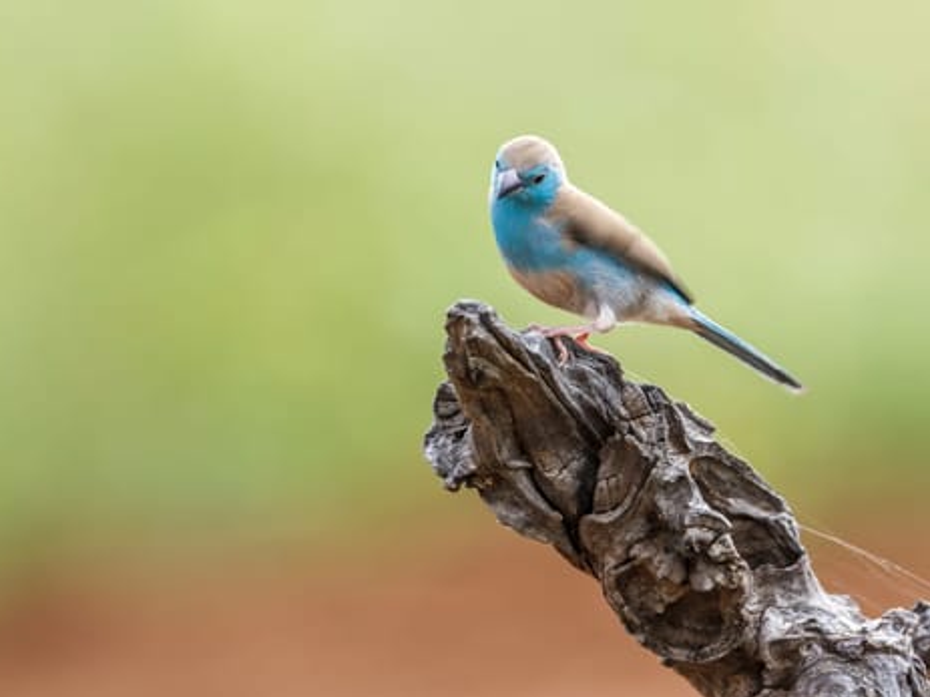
1. I need the actual distance from the surface at 708,185 to the bird seen at 593,256, not the on-screen one.
Around 0.231 m.
2. Please compare the surface at 708,185 and the bird seen at 593,256 and say which is nearer to the camera.
The bird seen at 593,256 is closer.
3. Camera distance of the surface at 563,460?
0.658 m from the camera.
4. Distance of the surface at 563,460 relative to the surface at 1,479?
It comes to 0.339 m.
5. What depth would a depth sensor at the camera report for the surface at 1,479?
I'd say 0.915 m.
6. Tell me the distance from the viewpoint to the surface at 918,169.
Close to 0.954 m.
